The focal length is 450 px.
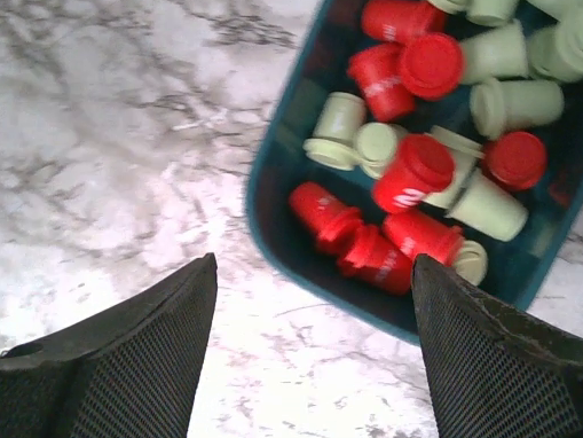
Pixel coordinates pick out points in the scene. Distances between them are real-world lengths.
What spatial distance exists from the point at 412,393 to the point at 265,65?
24.9 cm

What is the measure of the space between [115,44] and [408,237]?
0.920ft

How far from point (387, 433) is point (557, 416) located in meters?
0.270

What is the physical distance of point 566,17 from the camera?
22.0 cm

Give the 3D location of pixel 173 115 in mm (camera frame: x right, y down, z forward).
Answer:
(-90, -80, 350)

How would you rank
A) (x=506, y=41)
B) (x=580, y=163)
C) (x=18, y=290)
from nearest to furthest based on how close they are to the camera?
(x=580, y=163) → (x=506, y=41) → (x=18, y=290)

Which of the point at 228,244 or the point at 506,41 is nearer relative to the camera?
the point at 506,41

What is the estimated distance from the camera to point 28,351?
7.7 centimetres

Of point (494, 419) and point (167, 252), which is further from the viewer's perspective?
point (167, 252)

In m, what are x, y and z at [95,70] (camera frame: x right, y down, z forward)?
(-0.159, -0.121, 0.374)

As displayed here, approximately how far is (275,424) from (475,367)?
26.8cm

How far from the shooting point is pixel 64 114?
384 mm

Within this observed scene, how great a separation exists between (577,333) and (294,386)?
18.7 centimetres

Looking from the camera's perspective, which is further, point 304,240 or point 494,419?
point 304,240

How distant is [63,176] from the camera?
0.384 meters

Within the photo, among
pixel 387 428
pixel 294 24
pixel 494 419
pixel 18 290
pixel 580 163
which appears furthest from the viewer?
pixel 18 290

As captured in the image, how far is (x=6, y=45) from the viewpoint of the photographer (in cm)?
40.5

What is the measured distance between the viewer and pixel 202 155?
1.122 feet

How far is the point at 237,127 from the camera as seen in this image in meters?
0.333

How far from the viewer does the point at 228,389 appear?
1.098 feet

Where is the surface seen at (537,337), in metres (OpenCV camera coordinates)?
(0.045, 0.022, 0.079)

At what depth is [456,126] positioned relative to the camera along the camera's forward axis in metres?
0.280

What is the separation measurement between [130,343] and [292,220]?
0.216 meters
